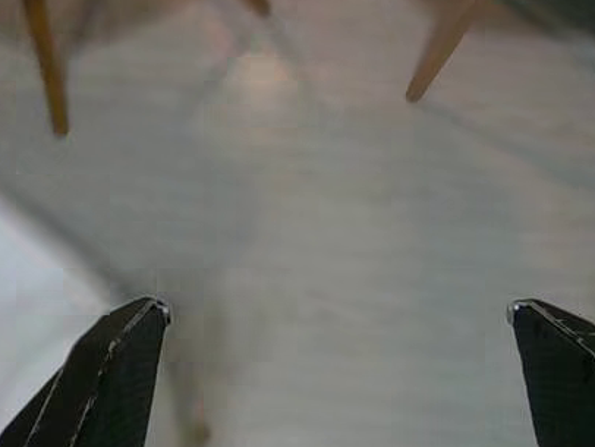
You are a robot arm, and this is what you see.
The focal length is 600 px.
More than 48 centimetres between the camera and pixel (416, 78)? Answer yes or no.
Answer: yes
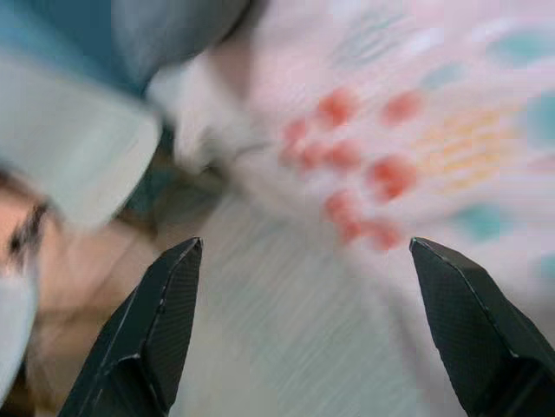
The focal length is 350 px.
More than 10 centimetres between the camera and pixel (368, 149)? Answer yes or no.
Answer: yes
